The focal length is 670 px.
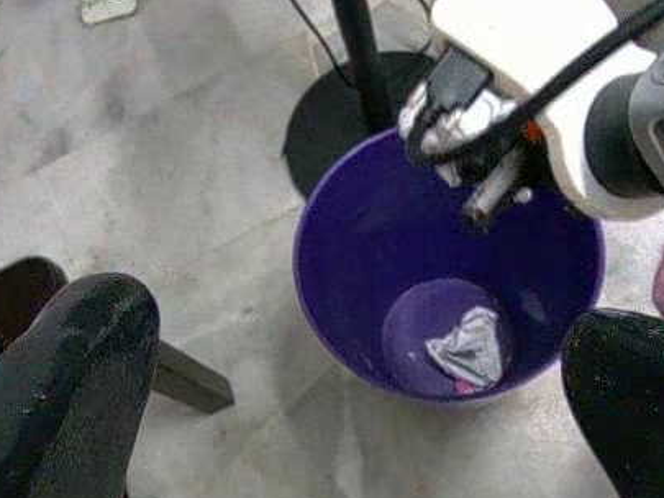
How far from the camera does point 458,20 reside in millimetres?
248

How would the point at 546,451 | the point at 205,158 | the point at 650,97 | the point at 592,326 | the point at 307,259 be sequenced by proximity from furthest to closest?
the point at 205,158
the point at 546,451
the point at 307,259
the point at 650,97
the point at 592,326

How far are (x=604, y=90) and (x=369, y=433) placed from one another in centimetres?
61.0

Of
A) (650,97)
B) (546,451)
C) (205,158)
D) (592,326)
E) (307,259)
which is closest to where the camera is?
(592,326)

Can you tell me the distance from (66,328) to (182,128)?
0.963 m

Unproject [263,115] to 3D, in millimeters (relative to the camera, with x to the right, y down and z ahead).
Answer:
(-101, -194, 984)

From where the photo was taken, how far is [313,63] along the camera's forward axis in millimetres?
1005

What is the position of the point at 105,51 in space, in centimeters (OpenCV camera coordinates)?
(-36.6, -31.8, 108.5)

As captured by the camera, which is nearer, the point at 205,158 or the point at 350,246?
the point at 350,246

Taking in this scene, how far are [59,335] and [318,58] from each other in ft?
3.210

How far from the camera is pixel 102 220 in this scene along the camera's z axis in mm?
962

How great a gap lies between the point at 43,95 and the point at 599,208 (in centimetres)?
101.7

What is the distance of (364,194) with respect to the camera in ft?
2.163

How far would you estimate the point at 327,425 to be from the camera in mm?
797

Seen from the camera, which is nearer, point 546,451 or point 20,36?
point 546,451

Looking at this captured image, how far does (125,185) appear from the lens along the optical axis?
977 mm

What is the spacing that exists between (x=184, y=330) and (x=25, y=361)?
0.828 metres

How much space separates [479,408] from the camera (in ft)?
2.541

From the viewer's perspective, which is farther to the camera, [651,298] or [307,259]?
[651,298]

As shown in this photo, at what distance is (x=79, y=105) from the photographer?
41.30 inches

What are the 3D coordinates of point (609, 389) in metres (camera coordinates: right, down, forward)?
(0.038, 0.019, 0.091)

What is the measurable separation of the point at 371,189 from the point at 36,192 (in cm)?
59.2

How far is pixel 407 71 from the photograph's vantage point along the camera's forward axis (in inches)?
37.88
